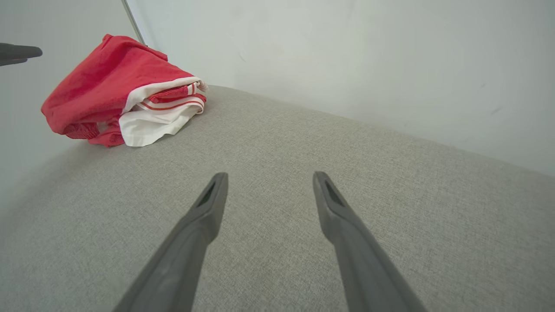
### Give the depth of pixel (168,158) relative to the camera.
approx. 280 mm

### Which is farther out, pixel (413,35) or pixel (266,153)?
pixel (413,35)

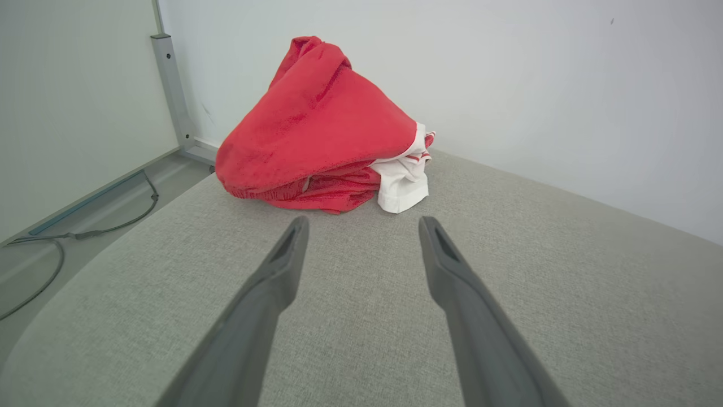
### Give the depth of pixel (76,364) relative to the camera.
approx. 173 mm

### Which is farther out, pixel (134,208) or pixel (103,77)?
pixel (134,208)

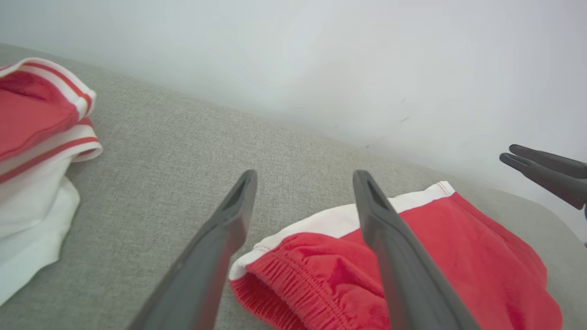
### Give the depth of pixel (130,220) relative to the camera.
approx. 152 mm

### Which is farther out, pixel (498,49) or pixel (272,243)?
pixel (498,49)

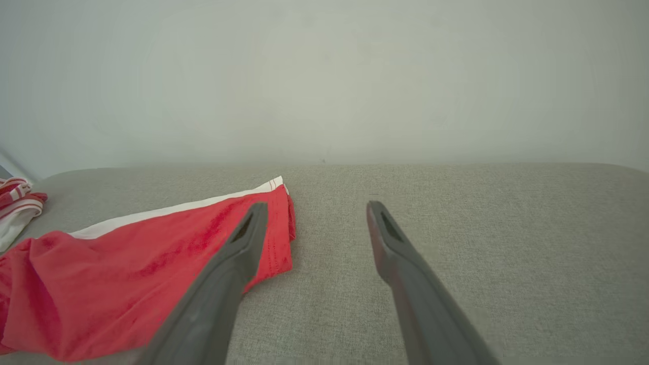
### Give the depth of pixel (493,84) relative to the camera.
approx. 363 mm

### Which is farther out, pixel (67,295) or pixel (545,25)?
pixel (545,25)

